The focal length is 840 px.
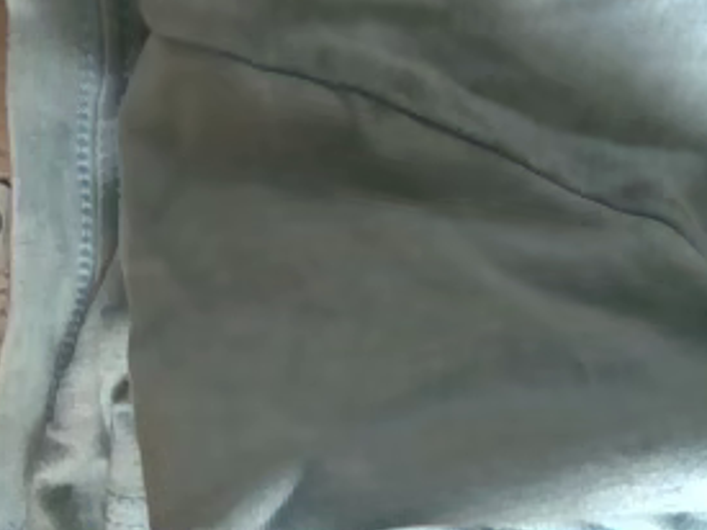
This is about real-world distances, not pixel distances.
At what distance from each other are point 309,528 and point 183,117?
0.075 metres

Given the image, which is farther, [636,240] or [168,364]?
[636,240]

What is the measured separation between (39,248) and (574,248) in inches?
3.99

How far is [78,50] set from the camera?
0.470ft

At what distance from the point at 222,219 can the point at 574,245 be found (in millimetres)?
67

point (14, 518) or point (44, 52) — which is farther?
point (14, 518)

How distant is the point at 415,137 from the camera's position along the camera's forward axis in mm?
157

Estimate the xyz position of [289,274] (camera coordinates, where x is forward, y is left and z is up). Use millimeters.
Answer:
(150, 12, -2)

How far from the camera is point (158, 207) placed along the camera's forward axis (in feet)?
0.491

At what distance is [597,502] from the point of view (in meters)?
0.159

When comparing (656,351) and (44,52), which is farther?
(656,351)

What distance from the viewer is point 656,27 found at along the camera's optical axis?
15.8 cm

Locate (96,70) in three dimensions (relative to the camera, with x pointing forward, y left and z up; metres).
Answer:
(0.145, 0.045, 0.034)

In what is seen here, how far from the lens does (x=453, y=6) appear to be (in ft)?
0.498

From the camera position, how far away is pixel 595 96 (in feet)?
0.532

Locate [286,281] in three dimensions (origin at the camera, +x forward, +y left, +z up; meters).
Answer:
(0.149, 0.012, -0.003)

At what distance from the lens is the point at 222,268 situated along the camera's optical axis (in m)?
0.148

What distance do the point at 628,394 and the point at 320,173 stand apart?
7.1 centimetres

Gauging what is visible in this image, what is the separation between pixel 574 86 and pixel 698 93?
2.4 centimetres

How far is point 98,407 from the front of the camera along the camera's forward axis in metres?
0.164

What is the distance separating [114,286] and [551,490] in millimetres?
90
